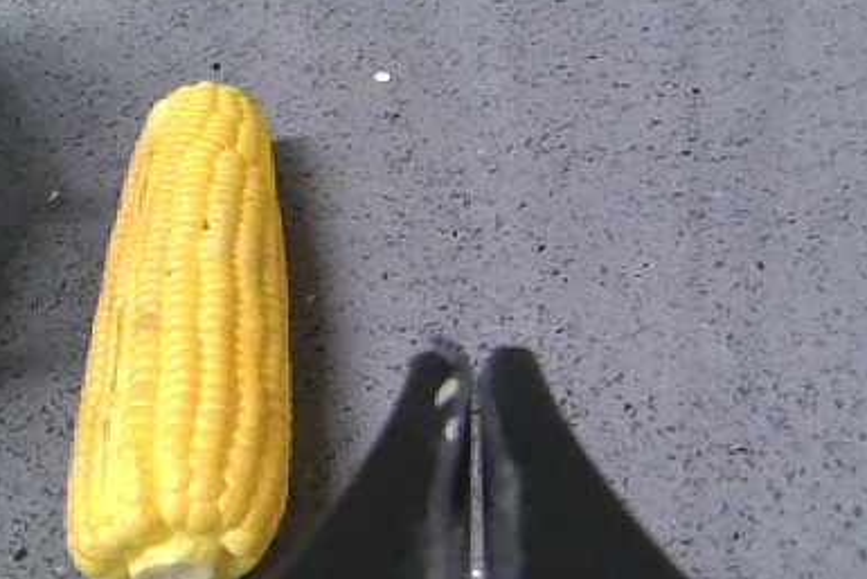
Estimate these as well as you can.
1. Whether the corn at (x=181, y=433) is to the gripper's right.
no
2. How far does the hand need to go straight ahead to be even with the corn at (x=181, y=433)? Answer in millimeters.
111 mm in the pointing direction.
